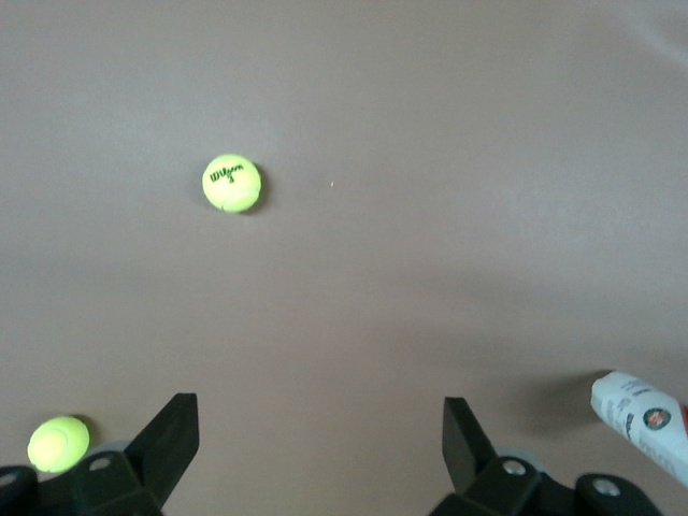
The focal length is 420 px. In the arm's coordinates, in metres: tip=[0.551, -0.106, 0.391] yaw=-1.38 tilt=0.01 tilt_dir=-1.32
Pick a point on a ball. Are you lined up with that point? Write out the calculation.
Ball: at (230, 176)
Going straight down, the gripper lands at: (337, 283)
Offset right in the picture ≈ -0.121 m
Offset up in the picture ≈ 0.135 m
Picture right, in the arm's axes = (cos(yaw), sin(yaw)) = (cos(-1.38), sin(-1.38)) = (0.190, -0.982)
Picture up, in the arm's axes = (-sin(yaw), cos(yaw)) = (0.982, 0.190)
Move = offset right × picture right + offset up × picture up = -0.121 × (0.190, -0.982) + 0.135 × (0.982, 0.190) = (0.110, 0.144) m
New position = tip + move = (0.551, -0.106) + (0.110, 0.144) = (0.661, 0.038) m
Length of the move = √(0.110² + 0.144²) = 0.181 m
Lined up (within 0.02 m)? 0.181 ≥ 0.02, so no
